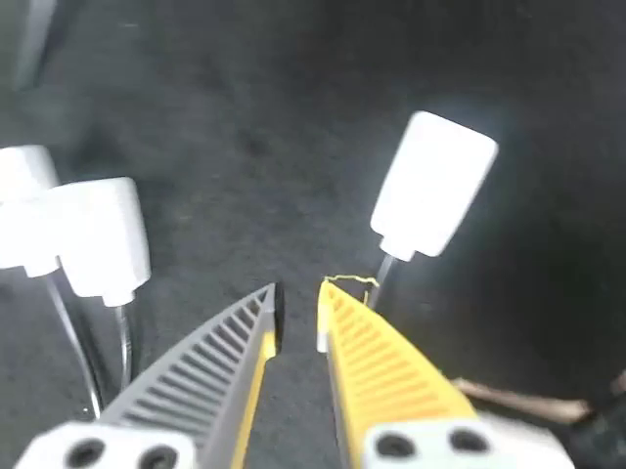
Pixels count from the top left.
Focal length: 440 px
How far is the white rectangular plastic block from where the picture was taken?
about 177 mm
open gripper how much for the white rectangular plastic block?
about 35 mm
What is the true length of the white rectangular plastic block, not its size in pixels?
about 60 mm
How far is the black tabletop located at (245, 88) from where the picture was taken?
about 185 mm
